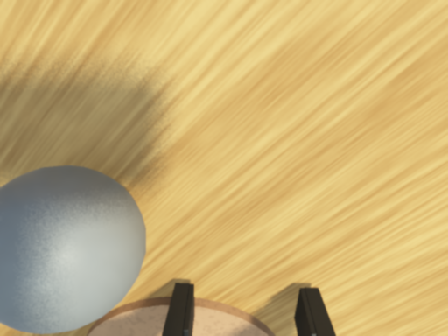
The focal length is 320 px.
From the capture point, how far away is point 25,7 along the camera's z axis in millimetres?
78

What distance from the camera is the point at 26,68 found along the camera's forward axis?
0.279ft

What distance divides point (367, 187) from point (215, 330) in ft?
0.278

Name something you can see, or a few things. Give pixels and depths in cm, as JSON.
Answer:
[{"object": "ball", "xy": [65, 249], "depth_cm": 6.8}]

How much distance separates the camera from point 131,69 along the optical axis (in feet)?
0.278

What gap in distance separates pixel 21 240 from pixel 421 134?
10.5 centimetres

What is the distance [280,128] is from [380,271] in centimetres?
7.1

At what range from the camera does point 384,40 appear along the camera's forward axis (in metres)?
0.080

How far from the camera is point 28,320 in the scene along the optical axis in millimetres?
69

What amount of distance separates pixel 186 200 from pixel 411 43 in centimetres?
7.6

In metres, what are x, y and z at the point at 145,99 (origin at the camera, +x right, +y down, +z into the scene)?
(-0.022, -0.019, 0.089)

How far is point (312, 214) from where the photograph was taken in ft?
0.354

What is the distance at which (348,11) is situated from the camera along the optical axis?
7.7 centimetres

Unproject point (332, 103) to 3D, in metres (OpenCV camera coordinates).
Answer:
(0.030, -0.018, 0.089)

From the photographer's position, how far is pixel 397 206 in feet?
0.347
